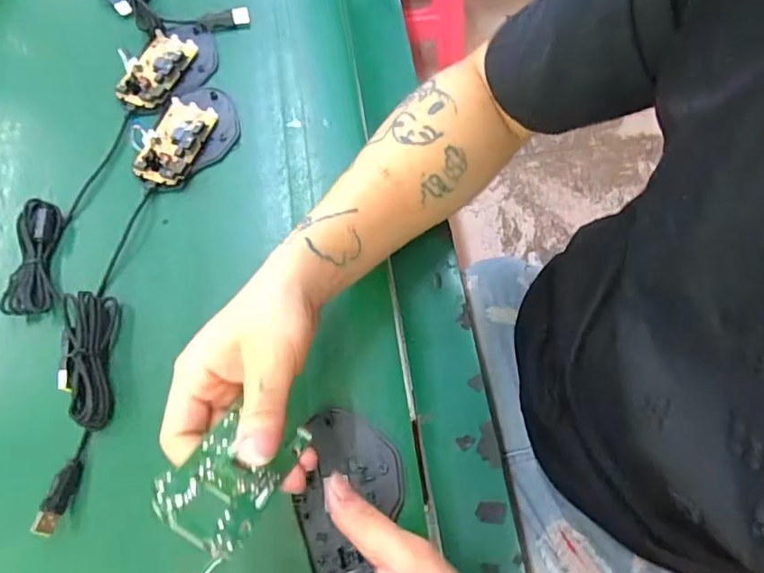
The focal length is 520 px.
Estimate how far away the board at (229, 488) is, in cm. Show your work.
Edges: (305, 428), (210, 560)
Actual size ≈ 7.9 cm
Size in pixels = √((305 − 210)² + (560 − 428)²) = 163 px
Distance = focal length × actual size ÷ size in pixels = 520 × 7.9 ÷ 163 = 25.2 cm
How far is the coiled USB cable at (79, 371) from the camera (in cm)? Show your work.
Edges: (152, 188), (38, 535)
Actual size ≈ 26.4 cm
Size in pixels = √((152 − 38)² + (535 − 188)²) = 365 px
Distance = focal length × actual size ÷ size in pixels = 520 × 26.4 ÷ 365 = 37.6 cm
